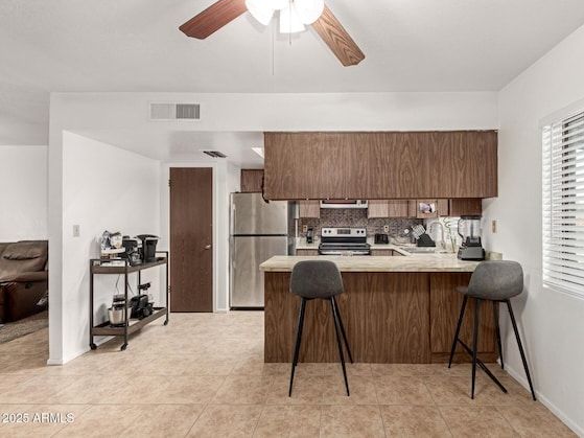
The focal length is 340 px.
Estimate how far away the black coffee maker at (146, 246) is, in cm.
386.8
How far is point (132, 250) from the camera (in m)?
3.646
